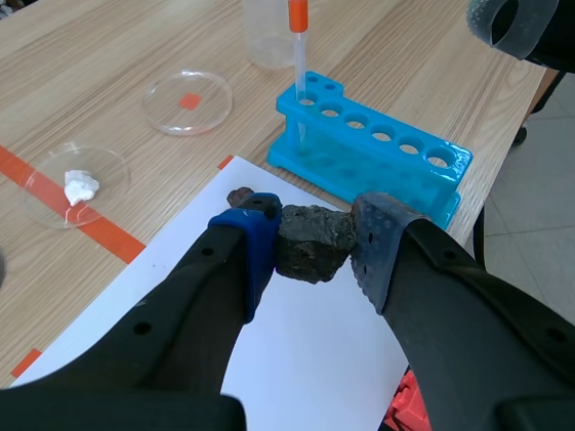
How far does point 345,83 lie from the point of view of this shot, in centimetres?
43.6 centimetres.
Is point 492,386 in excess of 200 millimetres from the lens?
No.
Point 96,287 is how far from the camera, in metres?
0.299 metres.
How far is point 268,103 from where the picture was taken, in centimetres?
41.6 centimetres.
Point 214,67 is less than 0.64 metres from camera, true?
Yes.
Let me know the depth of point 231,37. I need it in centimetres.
48.2 centimetres.
